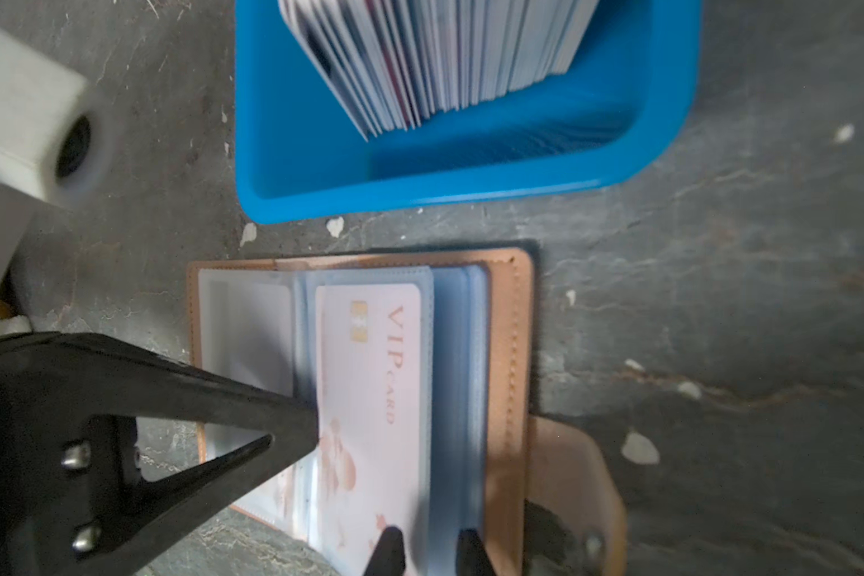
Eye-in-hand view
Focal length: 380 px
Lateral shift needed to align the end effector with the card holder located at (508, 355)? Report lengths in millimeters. 19 mm to the right.
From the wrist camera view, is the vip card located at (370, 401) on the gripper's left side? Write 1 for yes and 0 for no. 1
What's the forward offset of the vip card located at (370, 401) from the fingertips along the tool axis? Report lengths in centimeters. 3.0 cm from the fingertips.
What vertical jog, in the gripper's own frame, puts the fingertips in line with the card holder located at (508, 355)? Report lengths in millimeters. Move the gripper 37 mm up.
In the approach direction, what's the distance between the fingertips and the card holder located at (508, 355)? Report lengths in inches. Still 1.0 in.
